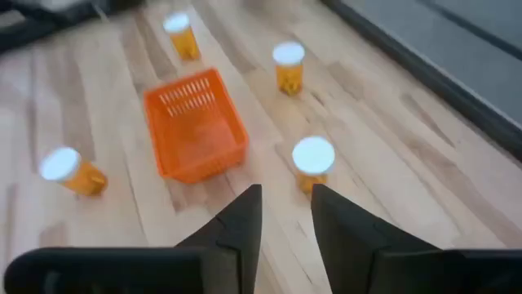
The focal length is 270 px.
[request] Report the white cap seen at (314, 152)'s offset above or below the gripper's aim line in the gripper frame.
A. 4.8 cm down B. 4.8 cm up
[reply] A.
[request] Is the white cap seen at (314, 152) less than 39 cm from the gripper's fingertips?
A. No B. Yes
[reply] B.
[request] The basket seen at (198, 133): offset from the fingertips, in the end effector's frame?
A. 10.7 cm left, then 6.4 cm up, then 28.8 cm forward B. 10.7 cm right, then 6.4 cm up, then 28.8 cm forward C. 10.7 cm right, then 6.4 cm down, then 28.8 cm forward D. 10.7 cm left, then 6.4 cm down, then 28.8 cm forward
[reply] D.
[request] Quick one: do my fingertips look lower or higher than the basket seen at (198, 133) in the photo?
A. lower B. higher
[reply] A.
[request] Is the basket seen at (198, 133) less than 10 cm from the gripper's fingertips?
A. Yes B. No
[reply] B.
